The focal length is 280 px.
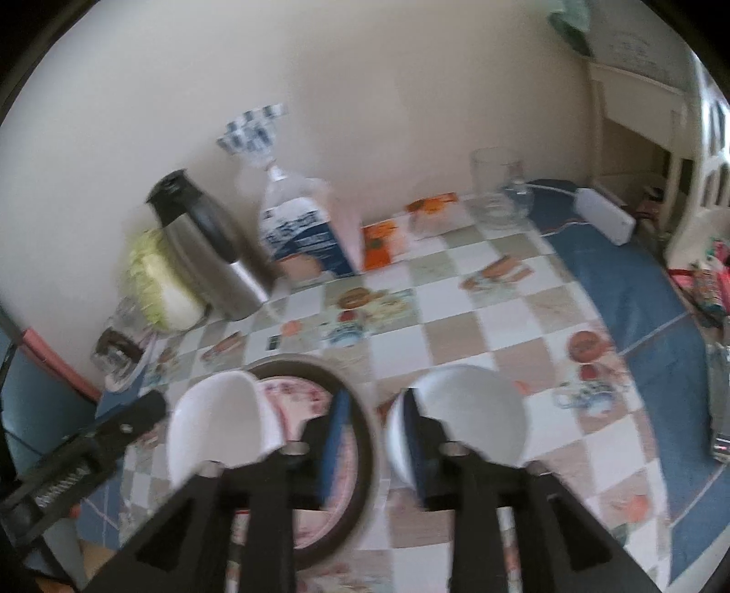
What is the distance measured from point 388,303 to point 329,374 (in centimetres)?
14.8

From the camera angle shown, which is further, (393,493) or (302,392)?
(302,392)

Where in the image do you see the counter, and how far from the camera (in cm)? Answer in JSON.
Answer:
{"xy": [456, 319], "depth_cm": 32.5}

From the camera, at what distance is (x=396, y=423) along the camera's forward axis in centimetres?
22.3

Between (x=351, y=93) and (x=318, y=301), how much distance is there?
1.136 feet

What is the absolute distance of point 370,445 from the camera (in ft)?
0.690

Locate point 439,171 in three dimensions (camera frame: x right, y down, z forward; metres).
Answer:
(0.128, -0.275, 0.450)

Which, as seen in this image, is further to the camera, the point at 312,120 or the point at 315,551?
the point at 312,120

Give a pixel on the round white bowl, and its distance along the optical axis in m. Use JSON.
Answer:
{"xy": [475, 411], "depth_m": 0.231}

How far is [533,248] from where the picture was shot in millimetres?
353

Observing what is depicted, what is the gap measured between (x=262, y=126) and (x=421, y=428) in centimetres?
44.6

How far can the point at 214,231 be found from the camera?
31.6 cm

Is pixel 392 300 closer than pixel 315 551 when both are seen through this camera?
No

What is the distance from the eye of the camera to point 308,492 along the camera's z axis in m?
0.067

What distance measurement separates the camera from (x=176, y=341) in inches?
19.48

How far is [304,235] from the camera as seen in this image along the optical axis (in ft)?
1.194

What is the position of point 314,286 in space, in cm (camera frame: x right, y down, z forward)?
(-9.1, -5.7, 44.9)

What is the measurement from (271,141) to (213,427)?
0.392m

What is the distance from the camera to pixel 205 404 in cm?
21.5
